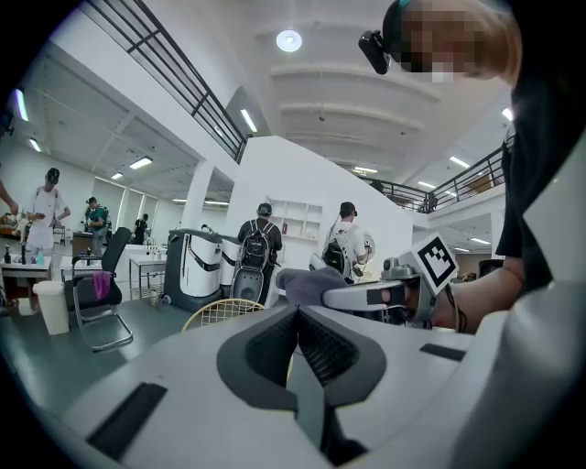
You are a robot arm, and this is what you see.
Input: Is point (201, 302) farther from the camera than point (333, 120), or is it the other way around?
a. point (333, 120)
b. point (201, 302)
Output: a.
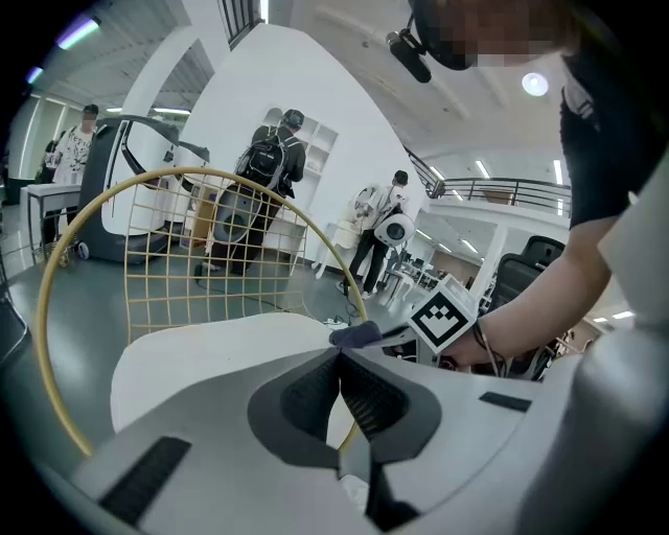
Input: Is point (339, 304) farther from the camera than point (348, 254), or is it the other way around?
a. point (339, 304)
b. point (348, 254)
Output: b.
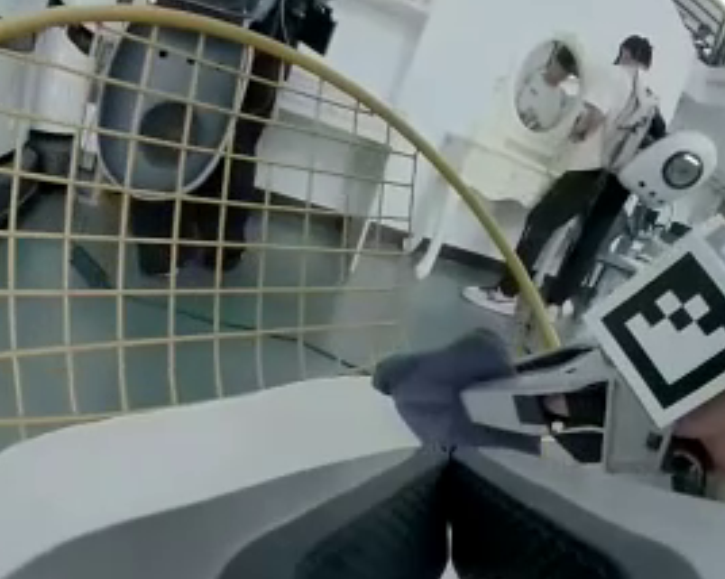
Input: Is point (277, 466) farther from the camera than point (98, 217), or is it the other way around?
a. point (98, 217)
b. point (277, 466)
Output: a.
